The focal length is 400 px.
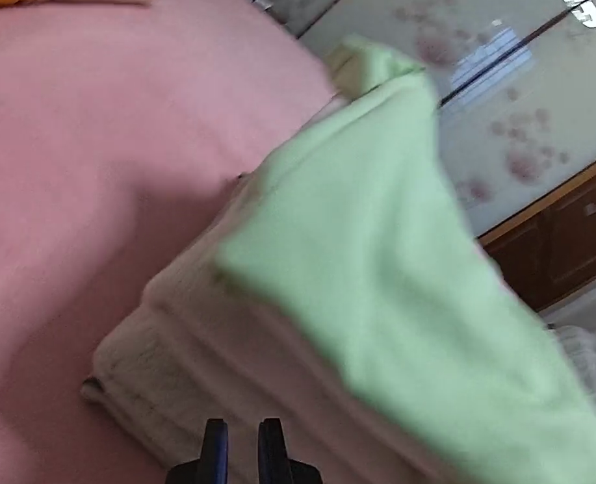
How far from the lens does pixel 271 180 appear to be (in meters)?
0.10

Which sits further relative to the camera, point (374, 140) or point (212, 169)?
point (212, 169)

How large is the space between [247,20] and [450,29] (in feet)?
3.52

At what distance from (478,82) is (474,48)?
0.17 m

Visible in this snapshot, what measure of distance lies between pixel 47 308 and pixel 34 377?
45 mm

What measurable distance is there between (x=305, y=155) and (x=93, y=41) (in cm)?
47.1

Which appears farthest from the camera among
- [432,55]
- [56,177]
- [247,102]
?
[432,55]

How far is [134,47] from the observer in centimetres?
47.9

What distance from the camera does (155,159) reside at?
14.14 inches

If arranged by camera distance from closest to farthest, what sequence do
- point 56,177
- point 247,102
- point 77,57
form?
point 56,177, point 77,57, point 247,102

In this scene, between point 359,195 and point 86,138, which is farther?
point 86,138

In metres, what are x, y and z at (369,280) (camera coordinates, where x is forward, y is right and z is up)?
(0.100, 0.018, -0.009)

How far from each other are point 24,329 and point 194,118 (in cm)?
34.1

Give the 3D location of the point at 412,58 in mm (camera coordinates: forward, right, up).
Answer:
(1723, 563, 898)

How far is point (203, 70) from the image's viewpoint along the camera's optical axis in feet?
1.91

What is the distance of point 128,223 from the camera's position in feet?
0.95

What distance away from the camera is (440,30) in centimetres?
161.4

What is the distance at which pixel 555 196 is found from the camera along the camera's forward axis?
1.77m

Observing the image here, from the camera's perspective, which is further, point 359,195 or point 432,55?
point 432,55

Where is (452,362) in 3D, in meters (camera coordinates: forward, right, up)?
(0.103, 0.044, -0.032)

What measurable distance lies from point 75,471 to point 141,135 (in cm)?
31.0

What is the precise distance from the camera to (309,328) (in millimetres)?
85

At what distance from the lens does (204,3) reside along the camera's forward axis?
34.63 inches
